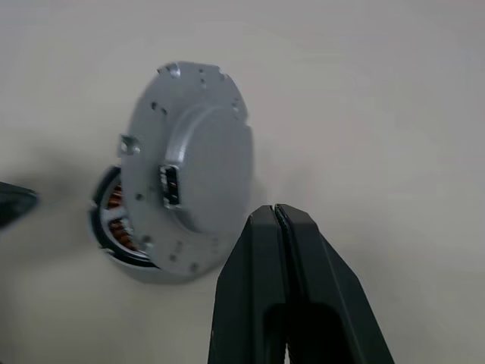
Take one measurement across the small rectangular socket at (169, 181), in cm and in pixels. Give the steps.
Real span ~ 1.6 cm
Edge pixels: (168, 166), (172, 206)
Span in pixels = sqrt((172 - 168)**2 + (206 - 166)**2) = 40 px
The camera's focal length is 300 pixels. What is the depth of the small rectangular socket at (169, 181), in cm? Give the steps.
Distance from the camera = focal length * real span / span in pixels = 300 * 1.6 / 40 = 12.0 cm
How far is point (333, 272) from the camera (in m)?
0.063
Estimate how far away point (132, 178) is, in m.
0.110
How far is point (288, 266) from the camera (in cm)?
6.7
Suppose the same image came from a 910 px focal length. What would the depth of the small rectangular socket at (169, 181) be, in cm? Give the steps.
Distance from the camera = focal length * real span / span in pixels = 910 * 1.6 / 40 = 36.4 cm
